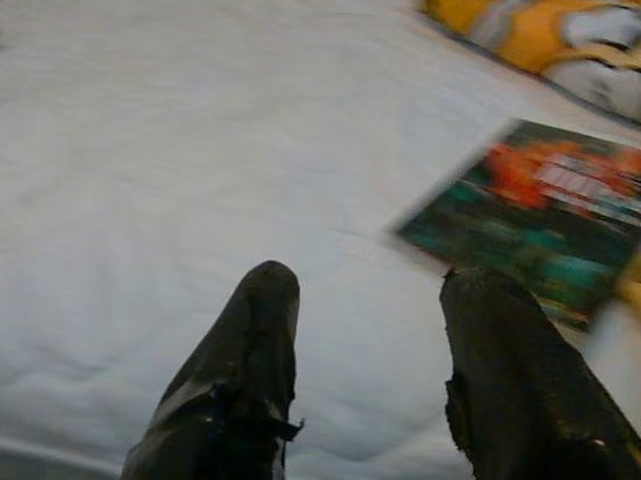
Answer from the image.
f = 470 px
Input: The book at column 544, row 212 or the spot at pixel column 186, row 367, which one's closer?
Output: I'd say the spot at pixel column 186, row 367.
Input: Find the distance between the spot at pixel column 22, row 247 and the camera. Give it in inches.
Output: That's 15 in.
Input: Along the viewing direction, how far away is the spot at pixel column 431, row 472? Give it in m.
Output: About 0.28 m from the camera.
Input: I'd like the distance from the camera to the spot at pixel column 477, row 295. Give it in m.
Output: The spot at pixel column 477, row 295 sits about 0.08 m away.
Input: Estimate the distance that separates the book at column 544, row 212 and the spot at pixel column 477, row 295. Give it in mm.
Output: Roughly 298 mm.
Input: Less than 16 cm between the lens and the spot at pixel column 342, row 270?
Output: no
